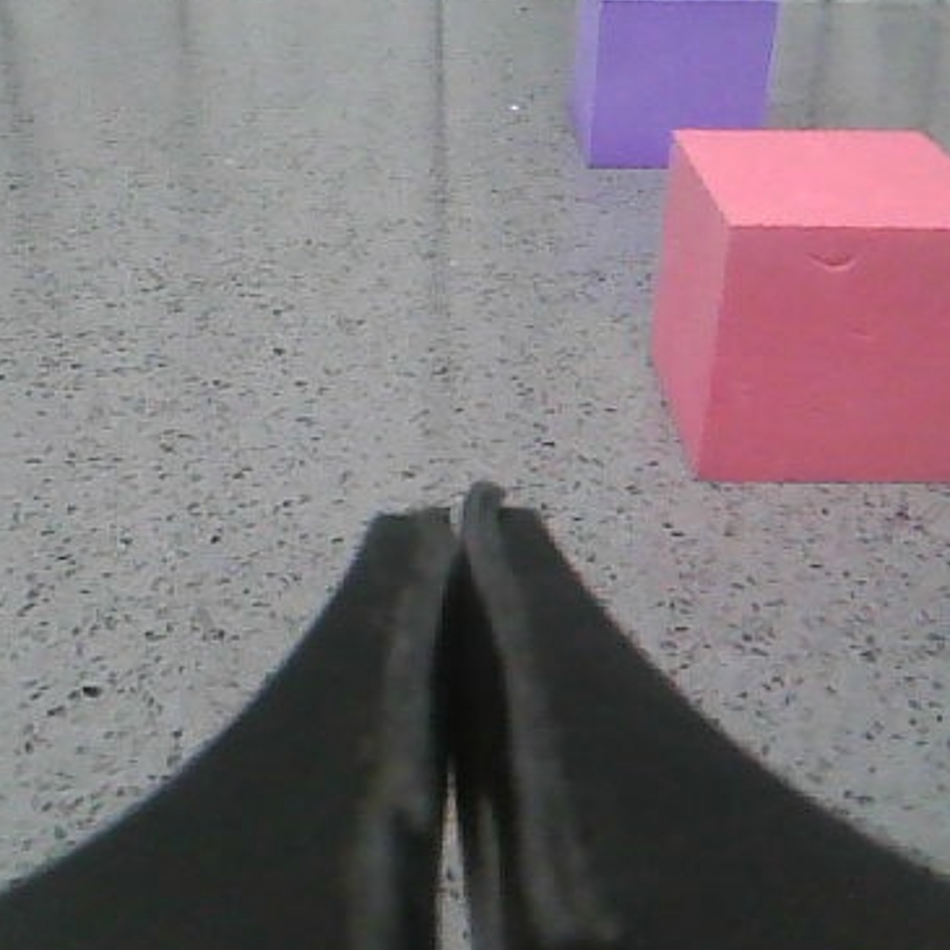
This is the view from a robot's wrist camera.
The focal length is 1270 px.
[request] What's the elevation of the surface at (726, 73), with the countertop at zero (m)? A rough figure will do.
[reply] 0.04m
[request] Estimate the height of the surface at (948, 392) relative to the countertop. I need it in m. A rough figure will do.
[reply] 0.02m
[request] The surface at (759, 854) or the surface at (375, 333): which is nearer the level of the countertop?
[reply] The surface at (375, 333)
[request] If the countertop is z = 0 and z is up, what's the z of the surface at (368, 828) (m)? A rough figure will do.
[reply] 0.10m
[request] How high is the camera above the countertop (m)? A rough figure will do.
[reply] 0.15m
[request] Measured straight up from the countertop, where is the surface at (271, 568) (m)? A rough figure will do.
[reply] 0.00m
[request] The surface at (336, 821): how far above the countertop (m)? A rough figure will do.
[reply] 0.10m
